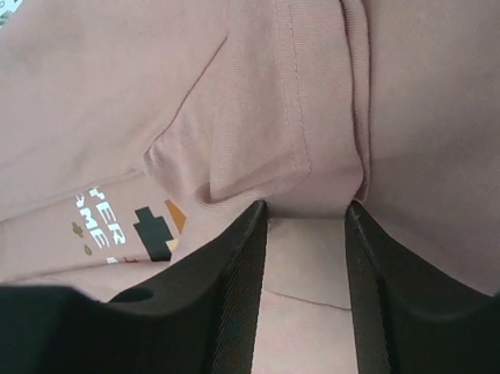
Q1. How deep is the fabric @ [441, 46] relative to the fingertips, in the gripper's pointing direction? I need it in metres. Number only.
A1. 0.025

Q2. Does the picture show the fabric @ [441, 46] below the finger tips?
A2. no

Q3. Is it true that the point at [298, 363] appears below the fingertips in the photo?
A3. yes

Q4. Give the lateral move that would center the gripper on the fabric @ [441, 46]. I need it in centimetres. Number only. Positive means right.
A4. 3.9

